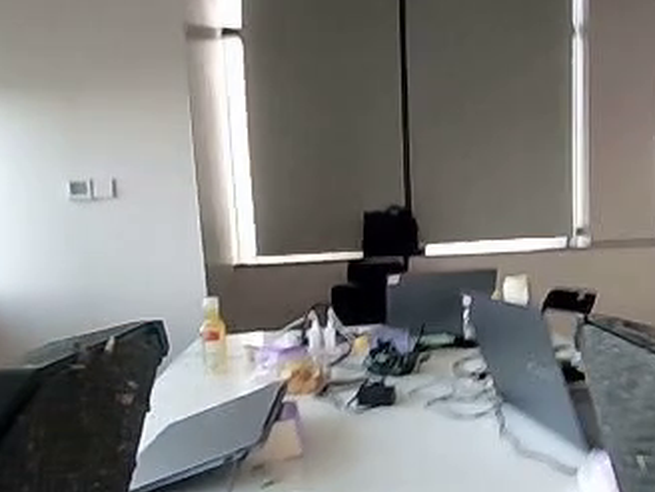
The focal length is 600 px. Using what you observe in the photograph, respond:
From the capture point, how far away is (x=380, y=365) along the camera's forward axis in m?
1.335

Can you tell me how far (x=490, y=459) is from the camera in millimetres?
855

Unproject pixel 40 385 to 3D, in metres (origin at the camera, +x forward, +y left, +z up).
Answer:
(0.067, 0.032, -0.015)

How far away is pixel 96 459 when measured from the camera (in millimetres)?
76

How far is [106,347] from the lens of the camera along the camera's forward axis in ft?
0.264

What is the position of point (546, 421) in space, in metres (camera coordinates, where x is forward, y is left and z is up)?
(0.924, -0.346, -0.277)

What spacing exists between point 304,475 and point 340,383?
480 millimetres

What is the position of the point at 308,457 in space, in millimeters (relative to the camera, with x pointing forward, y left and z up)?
(911, 29, -326)

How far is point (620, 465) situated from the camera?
7.9 centimetres

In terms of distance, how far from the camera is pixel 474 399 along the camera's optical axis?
1157 millimetres

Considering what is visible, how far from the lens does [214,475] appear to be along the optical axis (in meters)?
0.859

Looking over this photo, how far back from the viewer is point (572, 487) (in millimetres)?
751

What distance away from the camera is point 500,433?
959 millimetres

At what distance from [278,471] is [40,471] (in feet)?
2.796

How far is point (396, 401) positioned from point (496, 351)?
9.70 inches
